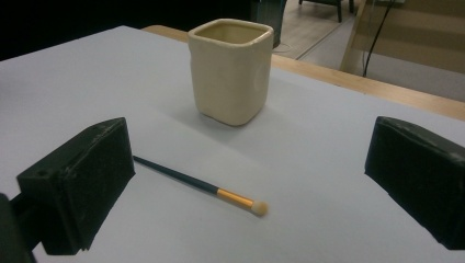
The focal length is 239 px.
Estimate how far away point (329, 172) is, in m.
0.251
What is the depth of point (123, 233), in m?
0.202
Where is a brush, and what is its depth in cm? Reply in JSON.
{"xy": [199, 184], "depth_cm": 23.5}
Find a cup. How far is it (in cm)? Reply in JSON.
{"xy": [231, 68], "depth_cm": 25.1}
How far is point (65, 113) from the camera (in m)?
0.338
